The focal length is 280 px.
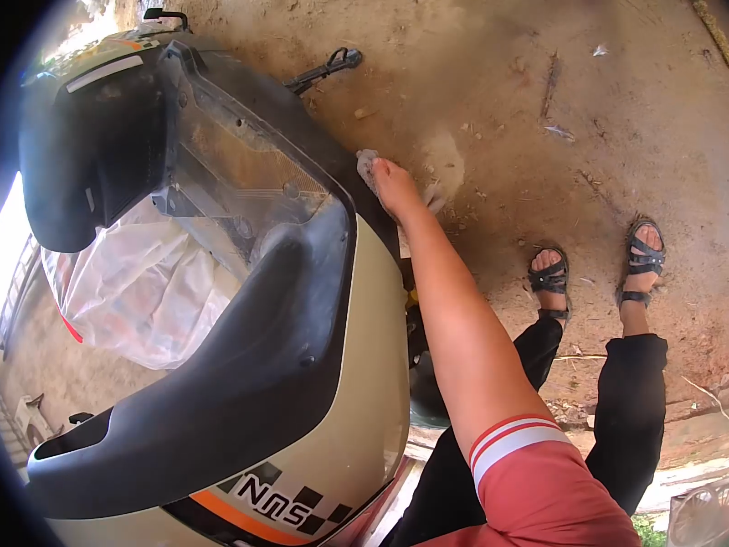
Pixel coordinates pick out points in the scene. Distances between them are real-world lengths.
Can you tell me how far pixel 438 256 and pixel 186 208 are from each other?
58.3 cm

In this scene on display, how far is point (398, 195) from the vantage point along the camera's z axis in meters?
0.392

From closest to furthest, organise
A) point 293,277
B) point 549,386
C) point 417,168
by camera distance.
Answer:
1. point 293,277
2. point 417,168
3. point 549,386

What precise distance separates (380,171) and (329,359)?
0.983 feet

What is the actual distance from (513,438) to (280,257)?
375 mm

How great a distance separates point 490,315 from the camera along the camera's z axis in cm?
24.2

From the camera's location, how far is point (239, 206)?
1.556 feet

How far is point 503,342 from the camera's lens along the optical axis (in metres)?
0.225

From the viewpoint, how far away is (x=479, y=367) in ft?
0.713

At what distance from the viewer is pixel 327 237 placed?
1.319ft

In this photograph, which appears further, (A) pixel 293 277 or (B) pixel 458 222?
(B) pixel 458 222

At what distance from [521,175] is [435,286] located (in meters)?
0.336

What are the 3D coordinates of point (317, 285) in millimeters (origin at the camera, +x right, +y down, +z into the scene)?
(-58, 15, 343)

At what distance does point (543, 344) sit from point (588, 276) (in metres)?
0.204

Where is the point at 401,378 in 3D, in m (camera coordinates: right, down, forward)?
(0.045, 0.133, 0.334)

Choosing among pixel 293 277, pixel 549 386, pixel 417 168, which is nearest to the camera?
pixel 293 277

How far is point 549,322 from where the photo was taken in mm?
500

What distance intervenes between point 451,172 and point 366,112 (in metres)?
0.230

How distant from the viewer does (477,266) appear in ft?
2.194

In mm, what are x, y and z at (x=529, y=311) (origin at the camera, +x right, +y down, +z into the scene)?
(441, 101, 654)

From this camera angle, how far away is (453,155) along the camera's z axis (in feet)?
1.676
